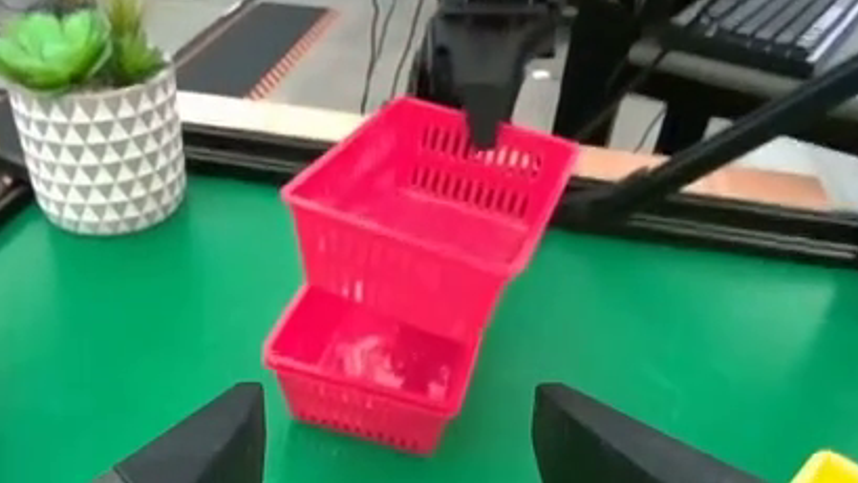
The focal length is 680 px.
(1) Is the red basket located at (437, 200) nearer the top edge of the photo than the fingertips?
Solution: yes
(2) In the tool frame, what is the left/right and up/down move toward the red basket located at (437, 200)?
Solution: right by 53mm, down by 30mm
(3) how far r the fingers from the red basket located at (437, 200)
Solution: roughly 325mm
